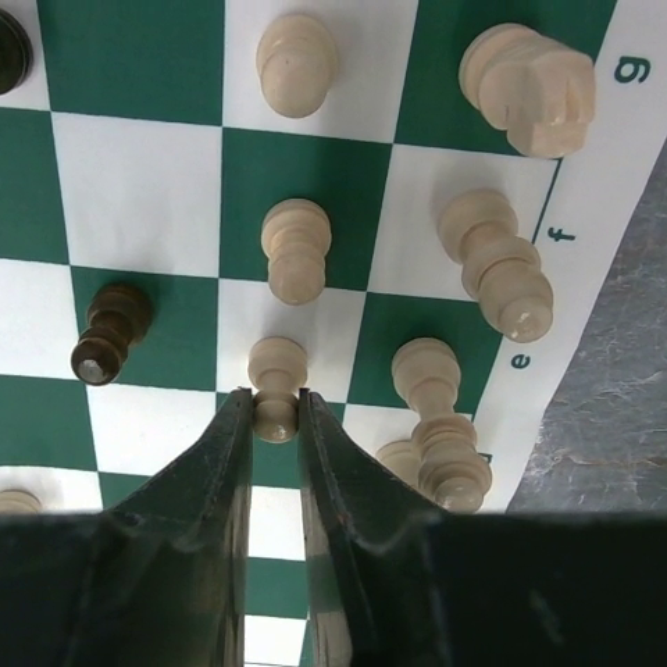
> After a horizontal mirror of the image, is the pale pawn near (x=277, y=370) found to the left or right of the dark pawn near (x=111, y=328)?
left
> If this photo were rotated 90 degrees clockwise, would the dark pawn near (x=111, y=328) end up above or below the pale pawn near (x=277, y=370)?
above
